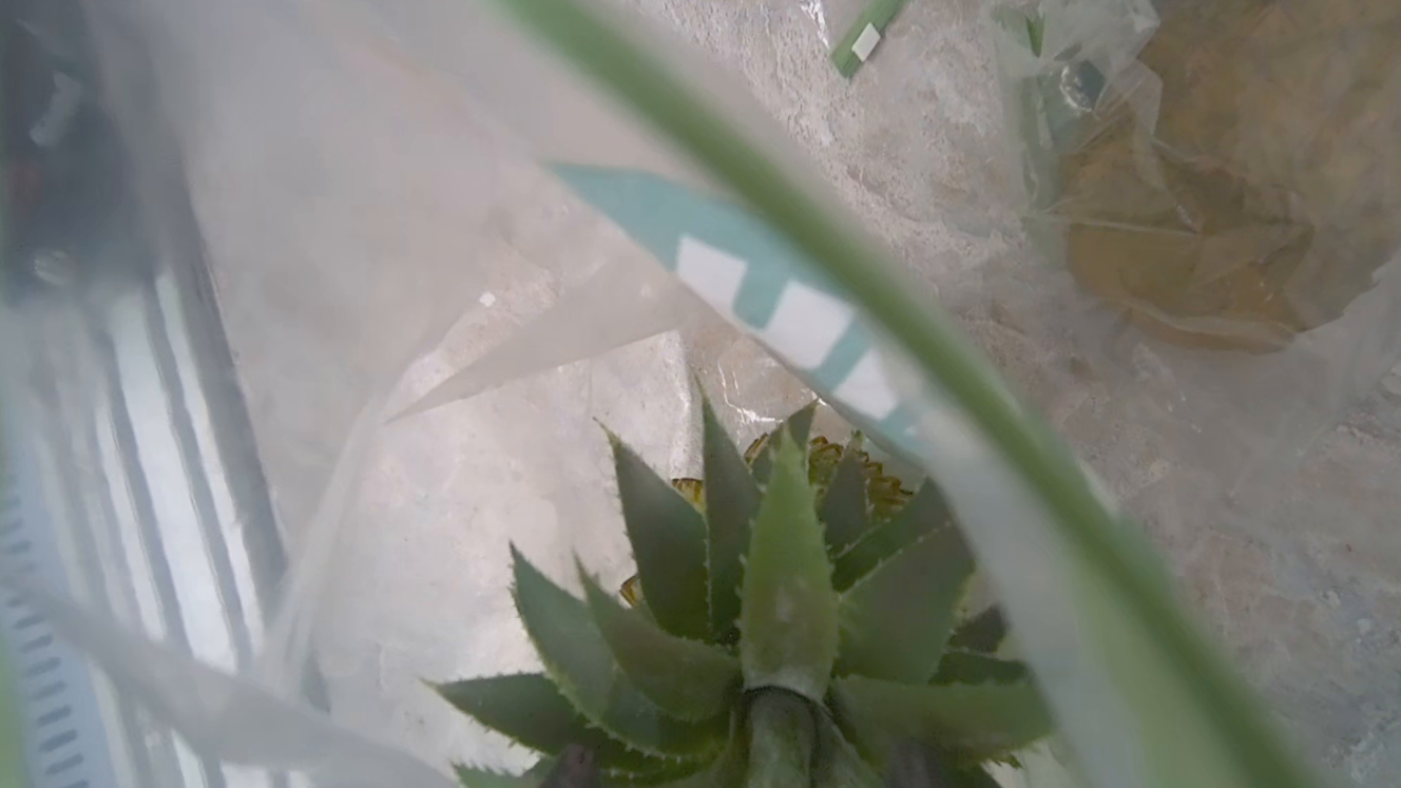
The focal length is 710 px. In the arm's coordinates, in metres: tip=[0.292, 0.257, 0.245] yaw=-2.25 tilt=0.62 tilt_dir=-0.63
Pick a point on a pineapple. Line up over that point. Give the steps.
Pineapple: pixel (1239, 218)
Where the gripper would land: (746, 752)
Offset right in the image ≈ 0.152 m
Offset up in the image ≈ 0.115 m
Image right, in the arm's axes = (cos(yaw), sin(yaw)) = (cos(-2.25), sin(-2.25)) = (-0.628, -0.778)
Image up, in the arm's axes = (-sin(yaw), cos(yaw)) = (0.778, -0.628)
Move = offset right * image right + offset up * image up = 0.152 * (-0.628, -0.778) + 0.115 * (0.778, -0.628) = (-0.006, -0.190) m
Target = tip + move = (0.292, 0.257) + (-0.006, -0.190) = (0.286, 0.067) m
Distance to move = sqrt((-0.006)^2 + (-0.190)^2) = 0.190 m
Lined up to begin with (within 0.02 m)? 0.190 >= 0.02, so no
